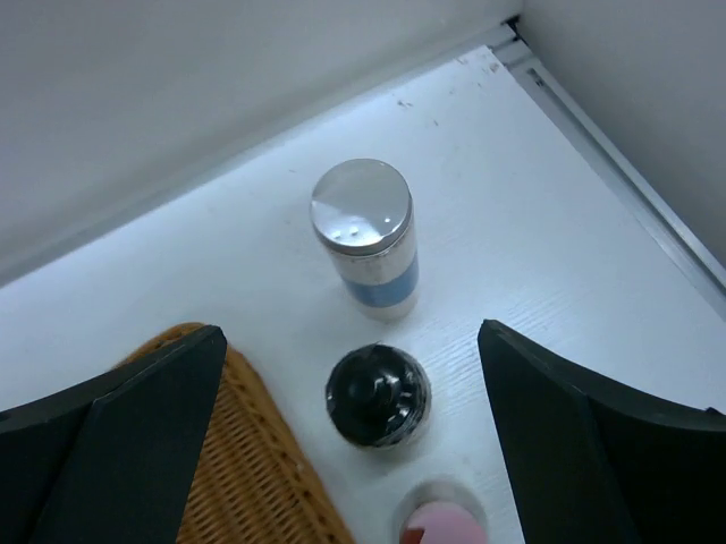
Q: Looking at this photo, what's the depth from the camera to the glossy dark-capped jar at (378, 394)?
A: about 24.3 cm
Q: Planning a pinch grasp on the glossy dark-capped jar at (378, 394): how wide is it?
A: about 5.9 cm
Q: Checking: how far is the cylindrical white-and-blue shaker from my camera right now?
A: about 24.5 cm
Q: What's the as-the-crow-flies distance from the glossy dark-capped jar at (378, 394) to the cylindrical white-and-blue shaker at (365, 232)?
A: about 8.9 cm
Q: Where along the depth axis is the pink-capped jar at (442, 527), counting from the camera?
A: about 22.7 cm
